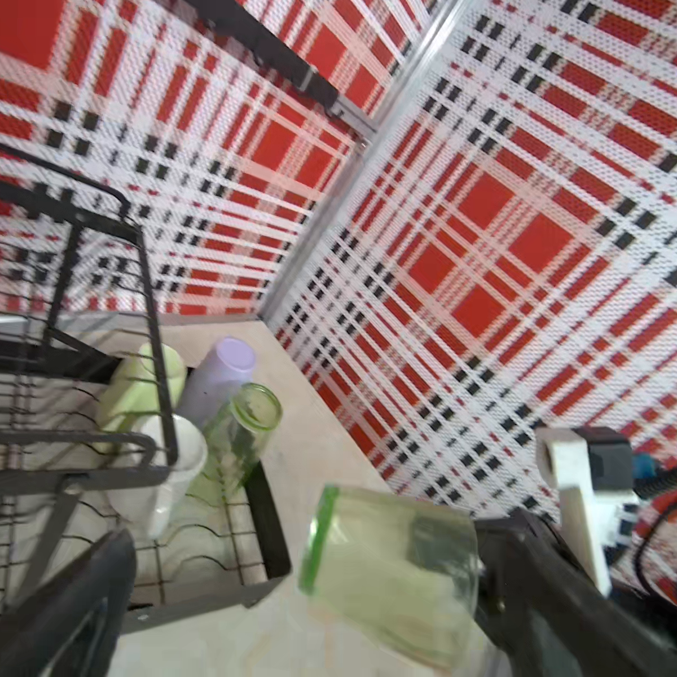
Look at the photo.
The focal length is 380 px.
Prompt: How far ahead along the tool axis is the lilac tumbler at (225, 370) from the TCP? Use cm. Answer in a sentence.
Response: Measured along the approach axis, the fingertips are short of the lilac tumbler at (225, 370) by 34.1 cm.

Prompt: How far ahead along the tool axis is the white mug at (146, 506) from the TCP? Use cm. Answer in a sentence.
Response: Measured along the approach axis, the fingertips are short of the white mug at (146, 506) by 20.9 cm.

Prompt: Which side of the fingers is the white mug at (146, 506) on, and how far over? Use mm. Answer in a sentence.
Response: To be in line with the white mug at (146, 506), the fingertips should slide 169 mm left.

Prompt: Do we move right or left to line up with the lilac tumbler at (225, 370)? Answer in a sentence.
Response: The lilac tumbler at (225, 370) lies to the gripper's left.

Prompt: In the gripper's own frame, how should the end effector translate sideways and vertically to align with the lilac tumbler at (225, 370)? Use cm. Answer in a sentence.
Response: The alignment correction needed for the lilac tumbler at (225, 370) in the gripper's frame is 10.7 cm left and 16.2 cm down.

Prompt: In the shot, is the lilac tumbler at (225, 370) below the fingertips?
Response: No.

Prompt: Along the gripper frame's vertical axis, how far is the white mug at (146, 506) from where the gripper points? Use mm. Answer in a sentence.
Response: The up/down offset of the white mug at (146, 506) from the tool axis, in the gripper frame, is 232 mm down.

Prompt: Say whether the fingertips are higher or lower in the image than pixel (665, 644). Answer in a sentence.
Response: In the image, the fingertips appear higher than pixel (665, 644).

